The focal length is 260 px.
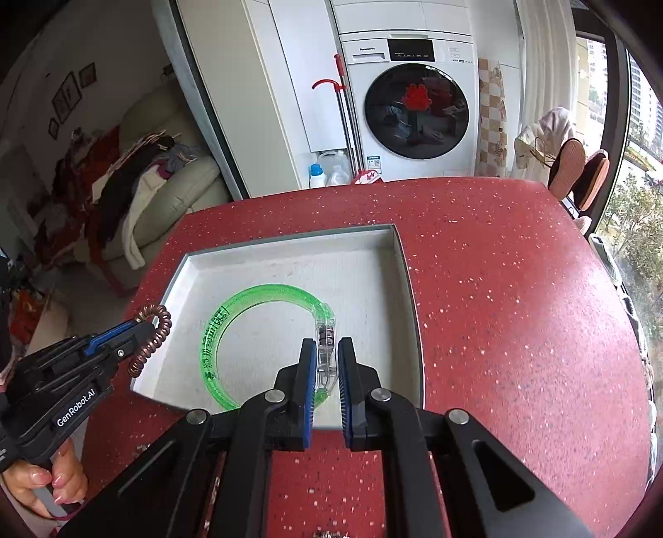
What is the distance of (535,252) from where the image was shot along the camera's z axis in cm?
24.7

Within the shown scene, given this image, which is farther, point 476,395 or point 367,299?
point 367,299

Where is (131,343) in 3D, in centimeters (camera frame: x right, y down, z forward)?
(-13.8, 4.4, 14.1)

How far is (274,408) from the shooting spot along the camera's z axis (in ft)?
0.228

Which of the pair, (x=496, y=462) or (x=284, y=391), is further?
(x=284, y=391)

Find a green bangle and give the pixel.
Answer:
(232,315)

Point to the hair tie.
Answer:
[165, 321]

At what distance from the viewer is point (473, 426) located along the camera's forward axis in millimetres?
55

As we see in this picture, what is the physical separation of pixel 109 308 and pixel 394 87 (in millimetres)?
2040

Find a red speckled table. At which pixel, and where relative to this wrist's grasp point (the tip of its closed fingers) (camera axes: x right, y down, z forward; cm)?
(518, 289), offset (21.6, -2.8, 9.5)

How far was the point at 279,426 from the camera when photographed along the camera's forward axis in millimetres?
66

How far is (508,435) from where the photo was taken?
5.60 inches

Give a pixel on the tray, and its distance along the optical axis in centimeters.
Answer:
[407,297], 22.1 centimeters

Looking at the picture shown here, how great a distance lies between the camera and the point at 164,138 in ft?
3.039

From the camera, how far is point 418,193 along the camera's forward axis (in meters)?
0.365

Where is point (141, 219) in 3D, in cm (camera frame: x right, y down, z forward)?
(-74.9, -25.8, 82.5)

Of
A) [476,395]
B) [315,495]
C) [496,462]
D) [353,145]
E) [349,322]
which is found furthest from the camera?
[353,145]

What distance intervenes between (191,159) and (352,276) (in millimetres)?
1134

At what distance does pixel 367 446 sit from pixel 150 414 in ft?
0.945

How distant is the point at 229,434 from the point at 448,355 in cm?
20.1

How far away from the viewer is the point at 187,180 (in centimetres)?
85.3
